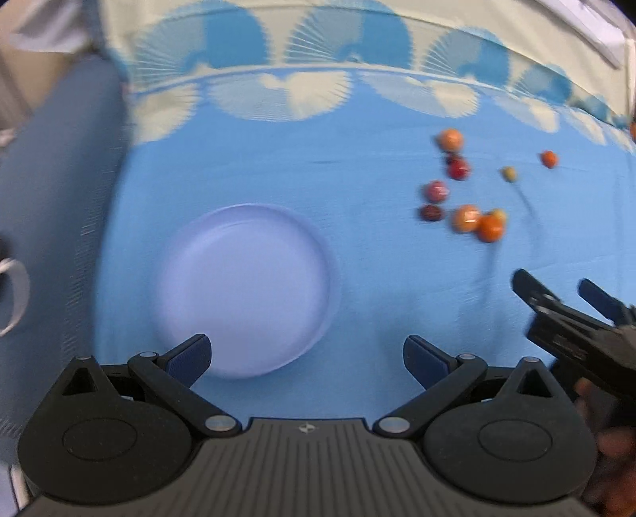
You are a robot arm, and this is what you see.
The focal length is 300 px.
**Question:** What's the depth of the spot at x=469, y=386 in this frame?
**Answer:** About 7.4cm

**Question:** Can you tell how far the spot at x=219, y=51 is from the camera?
**Answer:** About 43.0cm

**Question:** Is the spot at x=531, y=198 nearer the camera than the spot at x=553, y=263 is? (yes/no)
**Answer:** No

**Question:** Let me check the distance from the spot at x=469, y=386 to the spot at x=88, y=373.
**Answer:** About 11.9cm

**Question:** Which object has the greater depth, the spot at x=88, y=373 or the spot at x=350, y=246?
**Answer:** The spot at x=350, y=246

**Question:** Distance between the spot at x=219, y=51 and the spot at x=531, y=198 please
**Answer:** About 61.8cm

